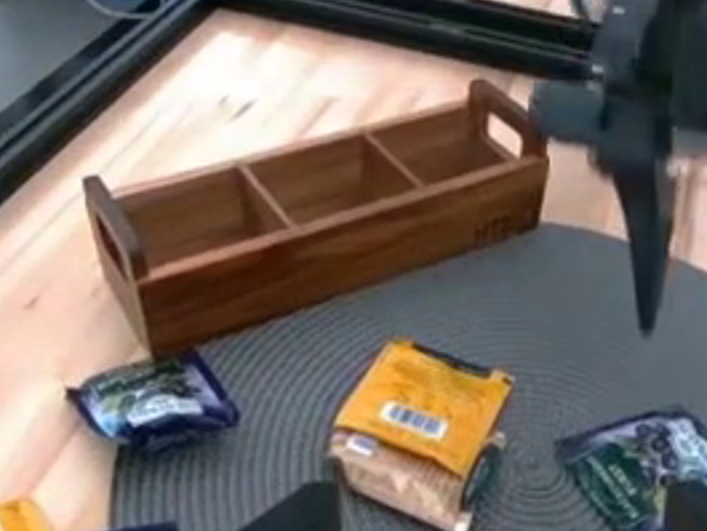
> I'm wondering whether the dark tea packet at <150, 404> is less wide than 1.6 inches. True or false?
False
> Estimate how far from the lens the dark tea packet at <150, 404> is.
About 380 millimeters
